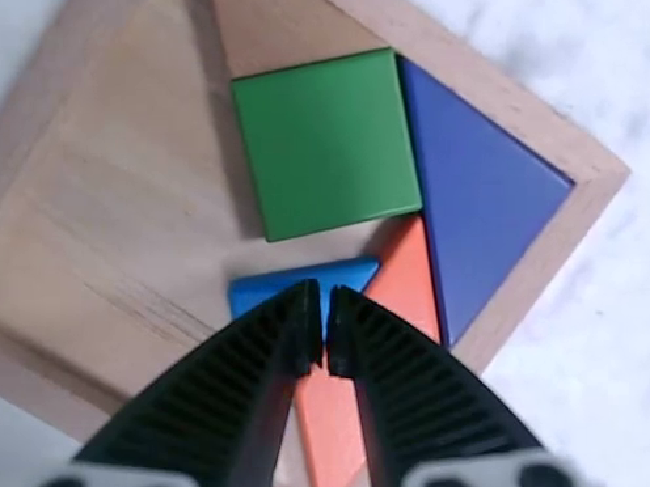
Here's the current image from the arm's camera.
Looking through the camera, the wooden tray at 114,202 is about thirteen centimetres away.
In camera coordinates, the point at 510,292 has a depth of thirteen centimetres.
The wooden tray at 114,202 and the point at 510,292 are nine centimetres apart.
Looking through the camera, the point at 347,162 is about twelve centimetres away.
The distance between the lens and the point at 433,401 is nine centimetres.
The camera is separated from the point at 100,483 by eight centimetres.
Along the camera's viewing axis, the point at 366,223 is thirteen centimetres out.
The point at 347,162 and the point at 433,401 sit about five centimetres from each other.
